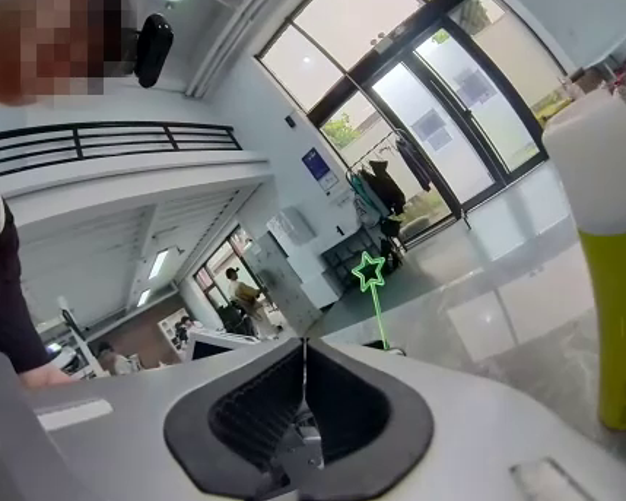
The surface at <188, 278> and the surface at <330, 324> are 4.8 meters apart.
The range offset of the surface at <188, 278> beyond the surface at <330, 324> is 3.0 meters.
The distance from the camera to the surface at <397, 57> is 2.3 meters.
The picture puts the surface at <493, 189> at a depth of 2.5 meters.
